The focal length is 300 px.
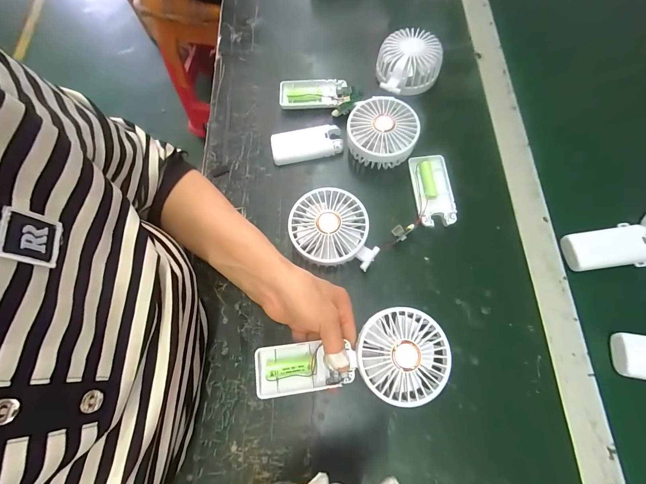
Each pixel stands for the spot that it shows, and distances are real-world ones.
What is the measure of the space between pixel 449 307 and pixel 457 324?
20 millimetres

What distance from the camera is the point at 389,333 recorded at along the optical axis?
284 millimetres

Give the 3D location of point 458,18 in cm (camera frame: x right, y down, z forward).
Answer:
(21.7, -35.9, 47.9)

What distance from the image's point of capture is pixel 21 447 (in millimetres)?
147

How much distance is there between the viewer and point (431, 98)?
1.432 feet

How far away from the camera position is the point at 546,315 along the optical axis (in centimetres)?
33.0

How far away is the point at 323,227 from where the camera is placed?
321 millimetres

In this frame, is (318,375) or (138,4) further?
(138,4)

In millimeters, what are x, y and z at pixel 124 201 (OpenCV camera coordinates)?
(-144, -29, 217)

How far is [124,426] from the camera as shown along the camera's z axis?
19.0 centimetres

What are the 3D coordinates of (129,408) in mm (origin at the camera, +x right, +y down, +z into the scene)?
(-126, 108, 194)

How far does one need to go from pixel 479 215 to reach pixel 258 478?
374 mm

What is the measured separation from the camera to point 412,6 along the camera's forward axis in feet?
1.644

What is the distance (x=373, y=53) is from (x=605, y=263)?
1.387 feet

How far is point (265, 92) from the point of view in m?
0.441

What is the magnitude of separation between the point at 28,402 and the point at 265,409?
20.1 cm

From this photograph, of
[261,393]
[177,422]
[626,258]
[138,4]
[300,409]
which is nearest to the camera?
[177,422]

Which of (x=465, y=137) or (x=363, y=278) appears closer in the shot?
(x=363, y=278)

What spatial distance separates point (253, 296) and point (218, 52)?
41.0 cm

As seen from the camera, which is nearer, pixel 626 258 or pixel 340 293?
pixel 340 293

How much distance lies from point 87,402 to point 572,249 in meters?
0.481

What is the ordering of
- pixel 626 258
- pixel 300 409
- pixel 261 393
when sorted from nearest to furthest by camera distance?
1. pixel 261 393
2. pixel 300 409
3. pixel 626 258

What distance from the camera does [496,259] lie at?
1.153 ft
